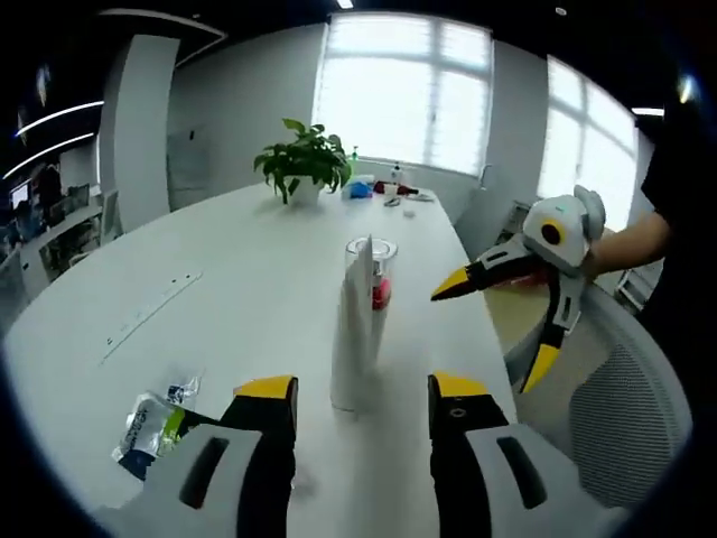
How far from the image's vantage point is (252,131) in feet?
7.088

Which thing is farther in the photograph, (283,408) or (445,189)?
(445,189)

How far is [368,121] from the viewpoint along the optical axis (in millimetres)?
2021

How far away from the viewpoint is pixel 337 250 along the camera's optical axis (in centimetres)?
57.3

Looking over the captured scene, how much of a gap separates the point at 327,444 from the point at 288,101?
2.754 m

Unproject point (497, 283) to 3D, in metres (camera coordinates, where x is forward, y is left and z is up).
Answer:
(0.241, -0.154, -0.017)

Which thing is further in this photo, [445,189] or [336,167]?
[445,189]

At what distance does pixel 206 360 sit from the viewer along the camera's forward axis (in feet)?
0.796

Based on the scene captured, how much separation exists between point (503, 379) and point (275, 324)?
0.339 meters

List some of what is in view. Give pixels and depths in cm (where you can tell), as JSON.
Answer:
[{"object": "crumpled sachet", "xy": [150, 424]}, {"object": "bottle", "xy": [379, 281], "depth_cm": 19.5}, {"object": "tube", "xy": [353, 326], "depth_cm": 13.3}]

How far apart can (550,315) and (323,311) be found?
1.026 feet

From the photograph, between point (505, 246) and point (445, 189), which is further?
point (445, 189)

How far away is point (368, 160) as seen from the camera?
2.174m

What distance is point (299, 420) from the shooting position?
0.664 feet

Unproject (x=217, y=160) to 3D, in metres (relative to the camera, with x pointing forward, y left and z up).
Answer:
(2.351, 1.830, 1.348)

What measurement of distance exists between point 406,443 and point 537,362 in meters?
0.148

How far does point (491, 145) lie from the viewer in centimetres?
184.2

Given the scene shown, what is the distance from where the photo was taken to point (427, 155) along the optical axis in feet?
6.784
